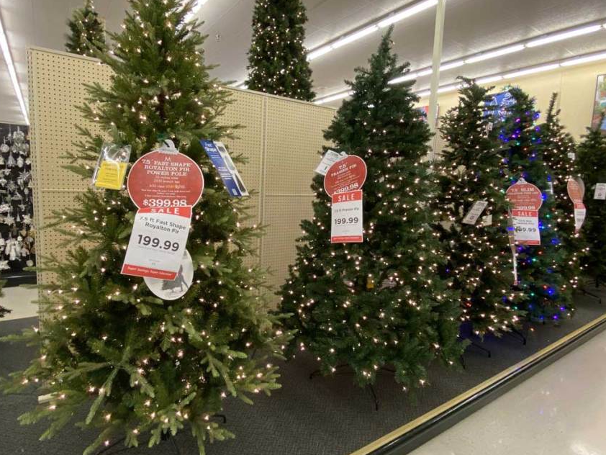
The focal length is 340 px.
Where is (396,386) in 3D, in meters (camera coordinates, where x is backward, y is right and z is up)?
(-2.55, 0.69, -1.17)

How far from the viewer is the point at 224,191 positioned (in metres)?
1.61

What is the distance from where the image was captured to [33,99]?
6.87 feet

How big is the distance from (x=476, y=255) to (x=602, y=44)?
785 centimetres

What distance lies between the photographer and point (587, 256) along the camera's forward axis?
445 cm

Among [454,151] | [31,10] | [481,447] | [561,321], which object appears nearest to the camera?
[481,447]

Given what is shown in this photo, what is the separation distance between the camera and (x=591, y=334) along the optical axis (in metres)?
3.63

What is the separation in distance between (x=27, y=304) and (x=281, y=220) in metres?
3.27

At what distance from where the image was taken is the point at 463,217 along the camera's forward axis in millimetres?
2857

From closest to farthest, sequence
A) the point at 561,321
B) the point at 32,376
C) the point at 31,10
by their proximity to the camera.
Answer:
the point at 32,376 → the point at 561,321 → the point at 31,10

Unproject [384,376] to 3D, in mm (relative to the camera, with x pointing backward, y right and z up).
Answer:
(-2688, 640, -1155)

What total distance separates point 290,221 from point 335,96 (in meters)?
11.3

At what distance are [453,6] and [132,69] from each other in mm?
6465

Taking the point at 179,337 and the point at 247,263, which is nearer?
the point at 179,337

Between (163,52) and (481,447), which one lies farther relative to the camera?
(481,447)

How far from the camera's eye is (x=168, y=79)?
4.82ft

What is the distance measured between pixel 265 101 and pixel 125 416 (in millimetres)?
2541

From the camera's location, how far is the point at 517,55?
25.8ft

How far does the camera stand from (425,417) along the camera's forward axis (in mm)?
2181

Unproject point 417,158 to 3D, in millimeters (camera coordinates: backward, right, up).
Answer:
(-2222, 757, 457)

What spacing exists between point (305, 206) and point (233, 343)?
2027mm

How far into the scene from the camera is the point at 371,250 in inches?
86.6

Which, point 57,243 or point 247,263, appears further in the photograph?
point 247,263
